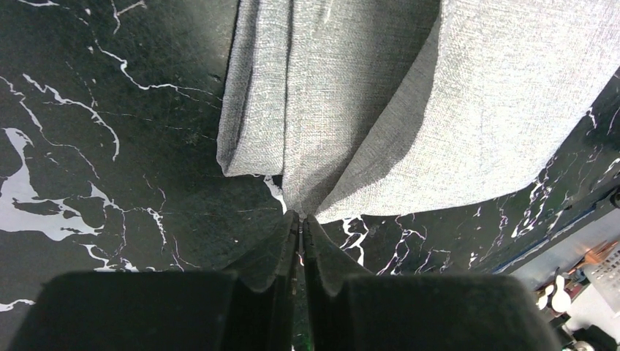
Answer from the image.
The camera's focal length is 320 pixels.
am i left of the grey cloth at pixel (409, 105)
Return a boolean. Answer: true
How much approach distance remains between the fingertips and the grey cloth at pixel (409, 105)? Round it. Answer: 4 cm
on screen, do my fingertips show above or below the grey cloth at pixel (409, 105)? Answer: below
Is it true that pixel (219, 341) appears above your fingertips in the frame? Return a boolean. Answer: false
